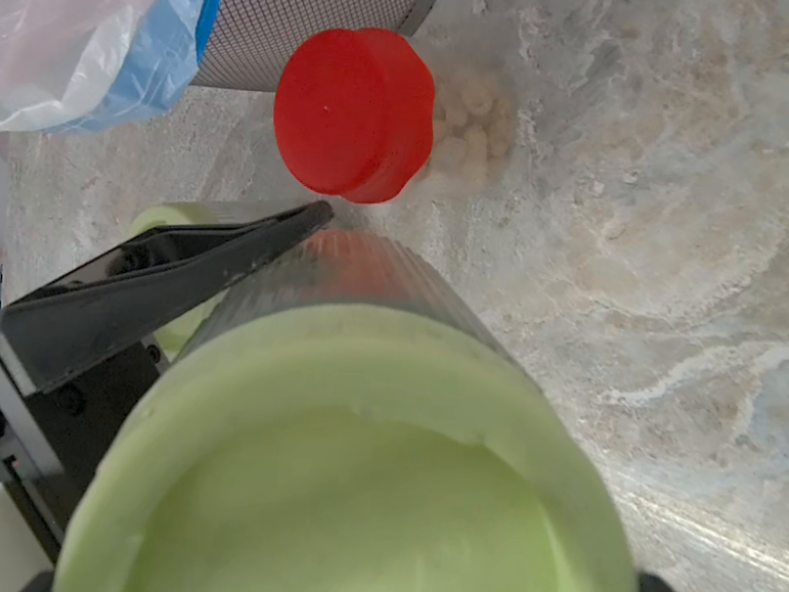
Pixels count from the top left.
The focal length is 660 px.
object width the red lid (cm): 7.1
